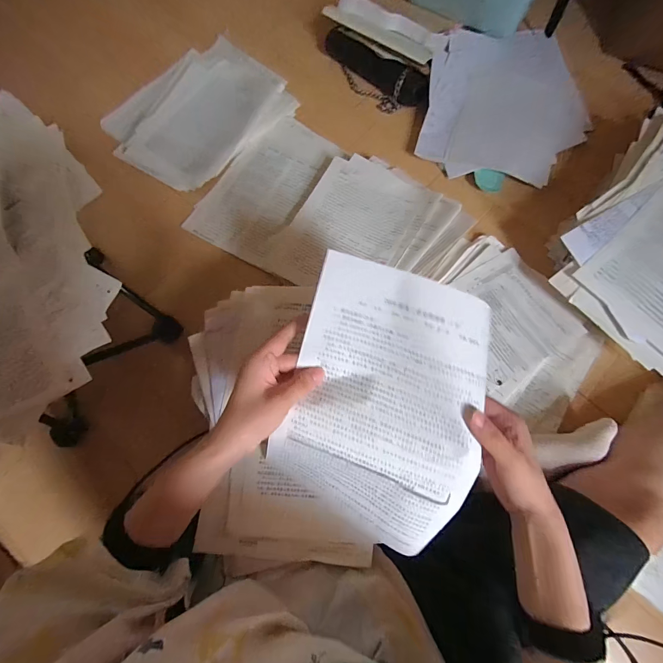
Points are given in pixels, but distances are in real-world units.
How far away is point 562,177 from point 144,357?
0.830 metres

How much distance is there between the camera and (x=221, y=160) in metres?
0.670

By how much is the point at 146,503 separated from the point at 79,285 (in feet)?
0.741

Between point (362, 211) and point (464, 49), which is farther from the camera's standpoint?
point (464, 49)

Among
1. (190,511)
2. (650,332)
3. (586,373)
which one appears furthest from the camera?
(586,373)

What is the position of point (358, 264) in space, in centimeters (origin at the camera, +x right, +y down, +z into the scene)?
(2.4, -5.9, 28.7)

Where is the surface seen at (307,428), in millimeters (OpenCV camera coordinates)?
(-22, 90, 301)

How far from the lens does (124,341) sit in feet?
1.730

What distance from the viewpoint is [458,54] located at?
26.23 inches

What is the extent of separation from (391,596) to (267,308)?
0.347 metres

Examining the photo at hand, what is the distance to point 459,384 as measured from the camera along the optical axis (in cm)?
28.9

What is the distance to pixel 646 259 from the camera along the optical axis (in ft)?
1.587

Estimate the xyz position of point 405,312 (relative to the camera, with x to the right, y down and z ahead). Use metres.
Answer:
(0.066, -0.017, 0.290)

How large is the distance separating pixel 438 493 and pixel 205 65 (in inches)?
35.51

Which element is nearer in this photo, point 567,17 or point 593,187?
point 593,187

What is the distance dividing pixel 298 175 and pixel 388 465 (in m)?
0.581

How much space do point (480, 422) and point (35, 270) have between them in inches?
18.35

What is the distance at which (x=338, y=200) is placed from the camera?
607 millimetres

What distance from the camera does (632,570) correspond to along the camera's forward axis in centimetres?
36.9

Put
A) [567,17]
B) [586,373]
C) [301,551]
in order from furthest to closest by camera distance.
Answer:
[567,17], [586,373], [301,551]

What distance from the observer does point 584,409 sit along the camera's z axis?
1.729 ft

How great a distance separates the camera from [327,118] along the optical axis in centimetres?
69.3
